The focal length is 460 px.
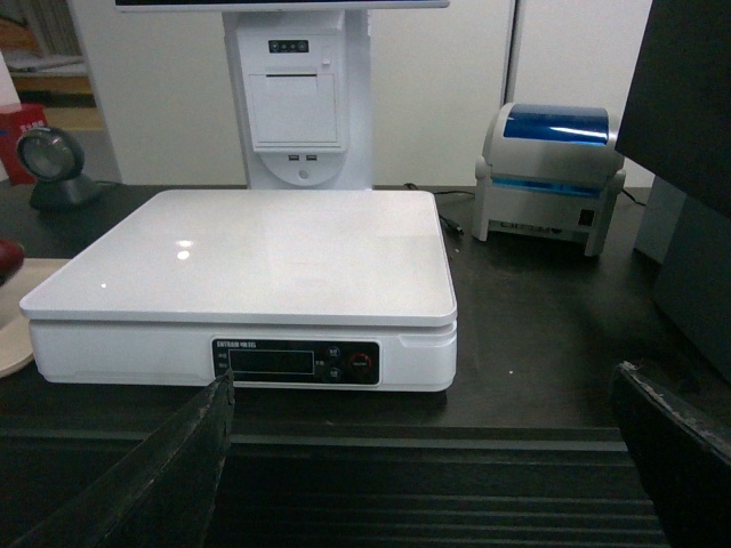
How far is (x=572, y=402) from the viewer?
39.4cm

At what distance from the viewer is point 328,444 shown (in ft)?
1.253

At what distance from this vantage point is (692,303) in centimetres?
45.8

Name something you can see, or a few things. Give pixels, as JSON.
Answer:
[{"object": "scale", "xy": [251, 246]}]

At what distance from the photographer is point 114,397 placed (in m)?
0.396

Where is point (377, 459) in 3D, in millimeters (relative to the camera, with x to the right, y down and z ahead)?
(4, 149, 392)

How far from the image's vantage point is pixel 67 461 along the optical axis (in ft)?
1.310

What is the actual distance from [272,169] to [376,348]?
1.251ft

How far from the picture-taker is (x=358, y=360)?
36.0cm

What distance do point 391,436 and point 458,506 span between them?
0.356ft

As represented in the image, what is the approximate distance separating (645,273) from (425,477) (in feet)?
1.315

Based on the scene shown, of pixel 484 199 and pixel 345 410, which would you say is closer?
pixel 345 410

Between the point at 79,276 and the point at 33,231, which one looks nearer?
the point at 79,276

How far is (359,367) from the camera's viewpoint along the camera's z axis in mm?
362

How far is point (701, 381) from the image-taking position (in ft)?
1.351

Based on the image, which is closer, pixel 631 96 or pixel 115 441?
pixel 115 441

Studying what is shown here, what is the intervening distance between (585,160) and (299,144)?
1.180ft

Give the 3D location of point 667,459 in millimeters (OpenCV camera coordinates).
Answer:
(51, 31, 80)
